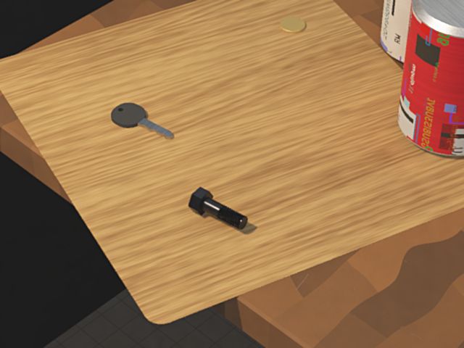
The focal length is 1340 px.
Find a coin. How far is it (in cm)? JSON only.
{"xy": [292, 25], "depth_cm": 105.0}
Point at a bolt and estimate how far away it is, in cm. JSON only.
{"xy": [215, 208], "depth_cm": 88.4}
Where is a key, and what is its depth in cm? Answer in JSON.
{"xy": [135, 119], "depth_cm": 96.3}
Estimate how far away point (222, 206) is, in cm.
88.5
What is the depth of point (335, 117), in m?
0.971
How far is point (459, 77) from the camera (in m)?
0.889
